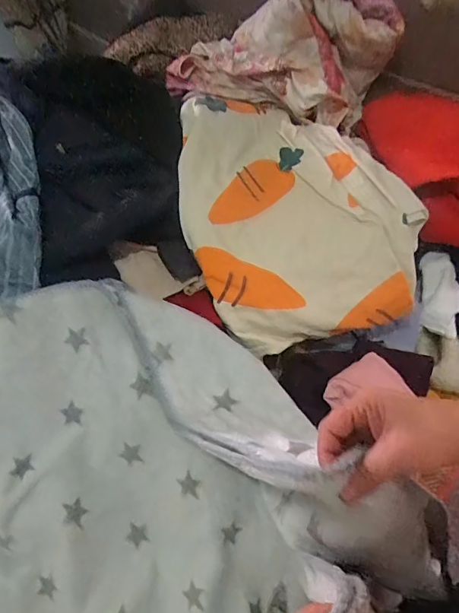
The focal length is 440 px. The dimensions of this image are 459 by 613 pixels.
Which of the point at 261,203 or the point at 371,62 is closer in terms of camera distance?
the point at 261,203

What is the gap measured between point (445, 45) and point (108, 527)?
3.297ft

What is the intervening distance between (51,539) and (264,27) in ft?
3.354

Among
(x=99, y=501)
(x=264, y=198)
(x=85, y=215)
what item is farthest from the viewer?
(x=264, y=198)

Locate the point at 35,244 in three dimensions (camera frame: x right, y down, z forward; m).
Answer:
(-0.295, -0.094, 0.671)

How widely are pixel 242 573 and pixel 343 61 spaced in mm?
1010

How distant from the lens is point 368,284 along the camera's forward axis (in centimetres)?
74.5

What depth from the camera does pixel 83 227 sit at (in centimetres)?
73.2

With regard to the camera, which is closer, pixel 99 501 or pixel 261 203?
pixel 99 501

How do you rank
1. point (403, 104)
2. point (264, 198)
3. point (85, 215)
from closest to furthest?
point (85, 215) → point (264, 198) → point (403, 104)

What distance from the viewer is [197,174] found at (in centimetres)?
76.4

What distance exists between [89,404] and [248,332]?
0.890ft

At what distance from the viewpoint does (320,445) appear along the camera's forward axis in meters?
0.340

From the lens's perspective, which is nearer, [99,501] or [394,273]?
[99,501]

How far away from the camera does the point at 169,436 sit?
2.165 feet

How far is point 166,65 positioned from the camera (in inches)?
40.15

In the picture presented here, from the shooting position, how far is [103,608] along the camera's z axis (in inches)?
24.94

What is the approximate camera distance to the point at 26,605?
62.4 centimetres

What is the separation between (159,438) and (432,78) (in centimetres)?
88.7

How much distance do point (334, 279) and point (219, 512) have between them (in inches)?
16.13

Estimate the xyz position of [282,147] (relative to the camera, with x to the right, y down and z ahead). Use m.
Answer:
(0.101, -0.303, 0.845)

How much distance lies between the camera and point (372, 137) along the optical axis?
3.189 ft

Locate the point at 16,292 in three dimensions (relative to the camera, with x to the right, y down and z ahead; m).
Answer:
(-0.319, -0.021, 0.662)
